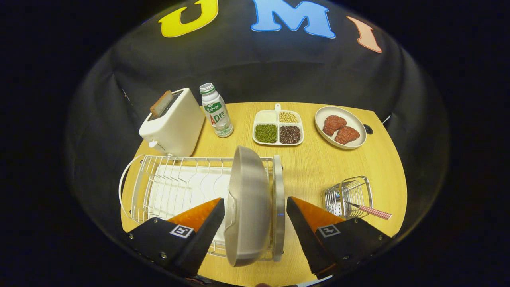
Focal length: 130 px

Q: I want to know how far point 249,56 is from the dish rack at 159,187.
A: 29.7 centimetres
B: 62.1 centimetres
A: B: 62.1 centimetres
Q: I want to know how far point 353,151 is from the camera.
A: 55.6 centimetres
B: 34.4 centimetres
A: B: 34.4 centimetres
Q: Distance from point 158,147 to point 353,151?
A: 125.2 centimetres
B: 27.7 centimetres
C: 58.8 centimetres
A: C: 58.8 centimetres
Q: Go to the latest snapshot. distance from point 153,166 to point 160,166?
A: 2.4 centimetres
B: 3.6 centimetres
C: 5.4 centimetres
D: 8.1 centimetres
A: A: 2.4 centimetres
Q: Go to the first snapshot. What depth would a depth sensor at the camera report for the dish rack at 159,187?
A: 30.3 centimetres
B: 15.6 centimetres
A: A: 30.3 centimetres
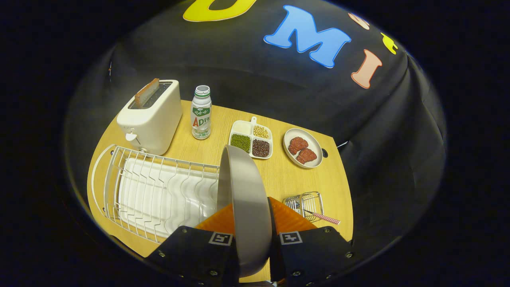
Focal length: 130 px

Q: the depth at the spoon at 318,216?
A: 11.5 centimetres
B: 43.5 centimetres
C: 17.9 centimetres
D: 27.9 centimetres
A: D: 27.9 centimetres
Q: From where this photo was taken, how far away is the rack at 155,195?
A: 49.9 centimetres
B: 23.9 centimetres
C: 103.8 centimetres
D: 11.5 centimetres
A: B: 23.9 centimetres
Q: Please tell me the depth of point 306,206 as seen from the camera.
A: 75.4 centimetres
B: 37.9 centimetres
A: B: 37.9 centimetres
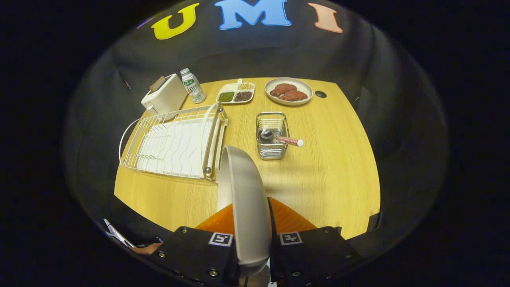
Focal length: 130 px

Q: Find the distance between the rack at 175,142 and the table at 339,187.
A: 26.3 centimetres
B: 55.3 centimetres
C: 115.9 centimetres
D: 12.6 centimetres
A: B: 55.3 centimetres
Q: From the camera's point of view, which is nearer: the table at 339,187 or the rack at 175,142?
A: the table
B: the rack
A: A: the table
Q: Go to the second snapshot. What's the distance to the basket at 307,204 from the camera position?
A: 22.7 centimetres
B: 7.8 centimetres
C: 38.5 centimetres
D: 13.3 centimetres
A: C: 38.5 centimetres
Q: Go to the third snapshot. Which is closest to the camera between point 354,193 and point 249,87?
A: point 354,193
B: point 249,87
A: A: point 354,193
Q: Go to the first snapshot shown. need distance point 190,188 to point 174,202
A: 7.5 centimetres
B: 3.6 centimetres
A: A: 7.5 centimetres
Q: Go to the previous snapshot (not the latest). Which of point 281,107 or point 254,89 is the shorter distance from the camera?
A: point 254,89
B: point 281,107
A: A: point 254,89
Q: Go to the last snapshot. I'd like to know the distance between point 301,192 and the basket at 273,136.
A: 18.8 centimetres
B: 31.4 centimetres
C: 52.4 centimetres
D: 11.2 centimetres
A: A: 18.8 centimetres
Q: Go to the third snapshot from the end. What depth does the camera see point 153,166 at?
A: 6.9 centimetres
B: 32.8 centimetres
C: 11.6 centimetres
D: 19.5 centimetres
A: B: 32.8 centimetres
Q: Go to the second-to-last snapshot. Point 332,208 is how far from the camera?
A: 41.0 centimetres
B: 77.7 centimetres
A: A: 41.0 centimetres
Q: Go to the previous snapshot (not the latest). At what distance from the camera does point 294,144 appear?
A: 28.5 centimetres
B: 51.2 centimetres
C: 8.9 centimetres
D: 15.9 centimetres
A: B: 51.2 centimetres
